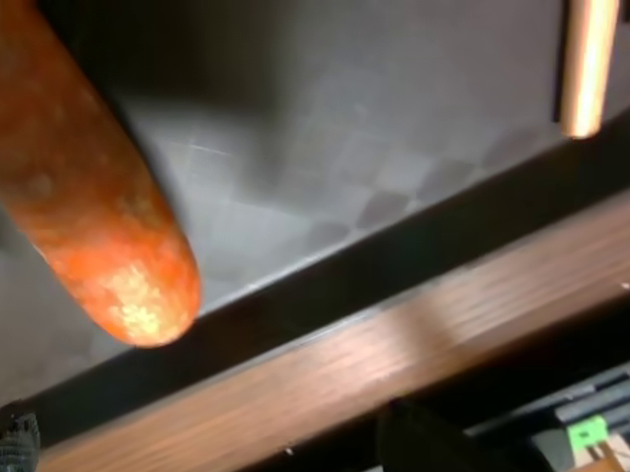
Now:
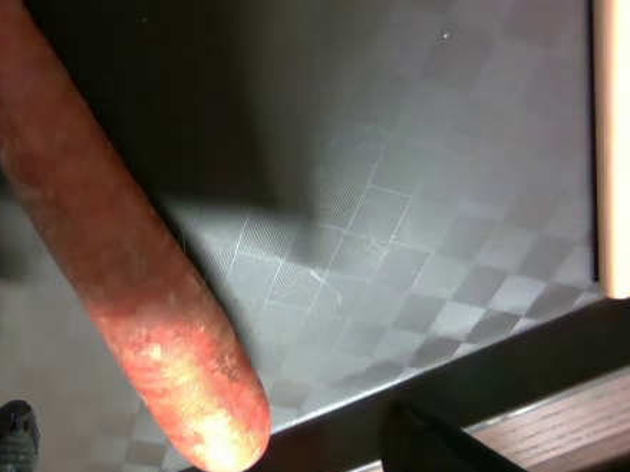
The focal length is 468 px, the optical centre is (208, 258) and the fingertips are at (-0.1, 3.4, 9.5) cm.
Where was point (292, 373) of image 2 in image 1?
[226, 240]
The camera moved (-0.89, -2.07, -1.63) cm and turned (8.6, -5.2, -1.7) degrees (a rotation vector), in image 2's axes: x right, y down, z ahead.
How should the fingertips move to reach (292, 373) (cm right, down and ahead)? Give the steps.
In image 1: (226, 240)
Lens distortion: small
With the camera's turn undone = (226, 240) rotated by (-8.6, 5.2, 1.7) degrees = (269, 312)
Disparity in y = 312 − 373 = -61 px
Pixels from centre = 312 − 258 = 54 px
Depth = (focal length × move down − pixels from centre × move ahead) ÷ disparity = (468 × (-2.07) − 54 × (-1.63)) ÷ (-61) = (-968.76 − (-88.02)) ÷ (-61) = -880.74 ÷ (-61) = 14.4 cm
Right of the camera = (x − centre x) × depth ÷ focal length = (292 − 208) × 14.4 ÷ 468 = 2.6 cm
Down from the camera = (y − centre y) × depth ÷ focal length = (373 − 258) × 14.4 ÷ 468 = 3.5 cm
From the fingertips = (right, down, depth) − fingertips = (2.6, 3.5, 14.4) − (-0.1, 3.4, 9.5) = (2.7, 0.1, 4.9) cm
If I closed now, would that point be between the fingertips? no
